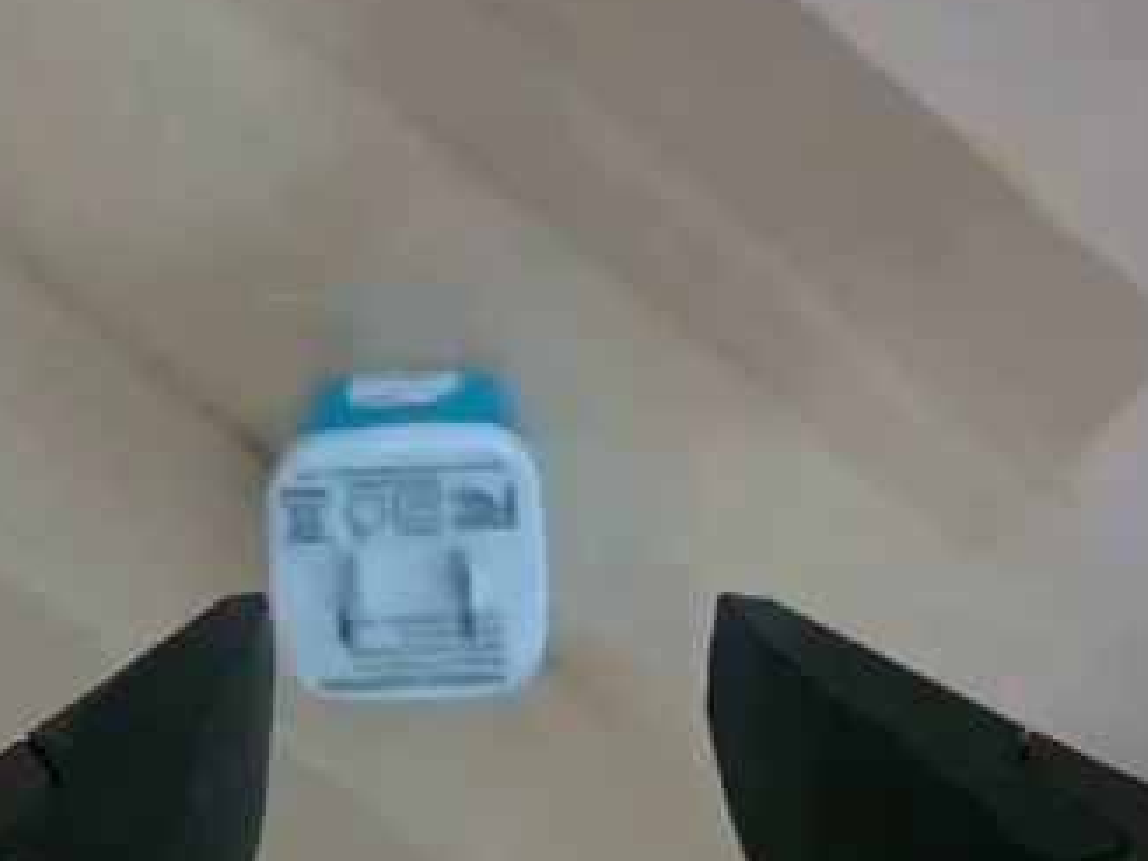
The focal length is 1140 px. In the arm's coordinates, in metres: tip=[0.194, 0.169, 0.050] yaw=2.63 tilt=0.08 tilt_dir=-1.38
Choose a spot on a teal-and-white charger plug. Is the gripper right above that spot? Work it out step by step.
Teal-and-white charger plug: at (404, 484)
Going straight down, the gripper lands at: (504, 511)
Error right in the image ≈ -0.014 m
Error up in the image ≈ 0.004 m
Image right, in the arm's axes = (cos(yaw), sin(yaw)) = (cos(2.63), sin(2.63)) = (-0.872, 0.490)
Image up, in the arm's axes = (-sin(yaw), cos(yaw)) = (-0.490, -0.872)
Move = error right * image right + error up * image up = -0.014 * (-0.872, 0.490) + 0.004 * (-0.490, -0.872) = (0.010, -0.010) m
Goal = tip + move = (0.194, 0.169) + (0.010, -0.010) = (0.204, 0.159) m
Length of the move = sqrt(0.010^2 + (-0.010)^2) = 0.014 m
Lined up (within 0.02 m)? 0.014 < 0.02, so yes
